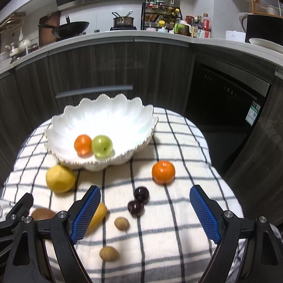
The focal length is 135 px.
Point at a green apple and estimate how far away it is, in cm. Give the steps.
Position in the image: (101, 145)
Edges: (102, 134), (102, 157)
Apparent size = 157 − 134 = 23 px
Real size ≈ 4.9 cm
Depth = focal length × real size / apparent size = 135 × 4.9 / 23 = 28.8 cm
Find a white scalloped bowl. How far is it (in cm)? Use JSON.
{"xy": [60, 126], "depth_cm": 32.1}
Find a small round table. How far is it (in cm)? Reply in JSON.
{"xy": [186, 141], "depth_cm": 35.8}
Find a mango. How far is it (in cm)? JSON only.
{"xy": [99, 214], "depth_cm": 18.5}
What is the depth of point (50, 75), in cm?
65.8
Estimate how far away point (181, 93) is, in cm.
90.6
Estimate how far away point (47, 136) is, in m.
0.26
